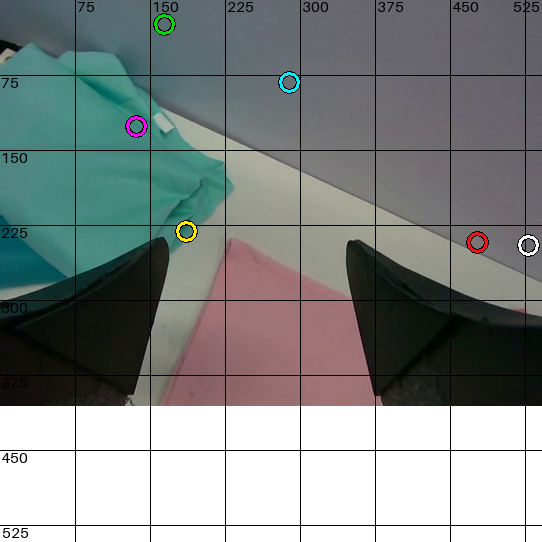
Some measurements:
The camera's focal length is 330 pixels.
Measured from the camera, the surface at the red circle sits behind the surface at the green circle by 20.7 centimetres.
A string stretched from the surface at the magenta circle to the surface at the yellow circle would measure 12.3 centimetres.
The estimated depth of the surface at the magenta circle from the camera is 35.0 centimetres.
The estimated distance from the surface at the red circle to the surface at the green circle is 51.3 centimetres.
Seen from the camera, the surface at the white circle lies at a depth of 47.5 centimetres.
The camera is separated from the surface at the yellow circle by 37.0 centimetres.
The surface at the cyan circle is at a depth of 32.3 centimetres.
